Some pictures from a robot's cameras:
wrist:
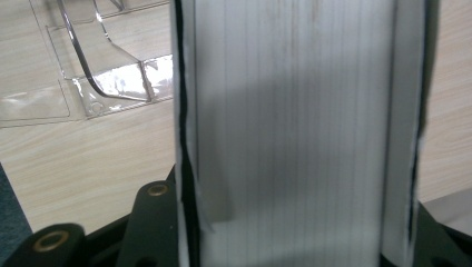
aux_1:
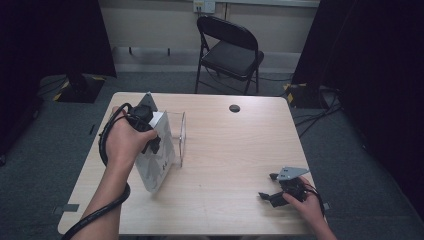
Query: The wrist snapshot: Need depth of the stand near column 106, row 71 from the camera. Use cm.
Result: The range from the camera to the stand near column 106, row 71 is 26.3 cm.
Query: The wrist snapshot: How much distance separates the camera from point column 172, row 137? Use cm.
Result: The z-distance from the camera to point column 172, row 137 is 27.8 cm.
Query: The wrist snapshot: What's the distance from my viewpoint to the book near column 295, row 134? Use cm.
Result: Judging by eye, the book near column 295, row 134 is 5.7 cm from the camera.
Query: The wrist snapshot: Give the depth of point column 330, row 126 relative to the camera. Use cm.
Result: Point column 330, row 126 is at a depth of 5.7 cm.
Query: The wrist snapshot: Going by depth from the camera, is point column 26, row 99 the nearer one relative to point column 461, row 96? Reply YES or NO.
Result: YES
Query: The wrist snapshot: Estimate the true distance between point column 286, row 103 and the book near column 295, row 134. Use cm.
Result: The distance from point column 286, row 103 to the book near column 295, row 134 is 0.7 cm.
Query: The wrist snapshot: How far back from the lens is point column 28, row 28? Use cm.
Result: The depth of point column 28, row 28 is 25.1 cm.
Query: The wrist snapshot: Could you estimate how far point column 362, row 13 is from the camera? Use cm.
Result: The camera's distance to point column 362, row 13 comes out to 5.4 cm.
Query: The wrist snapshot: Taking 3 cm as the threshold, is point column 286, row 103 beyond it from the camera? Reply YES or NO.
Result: YES
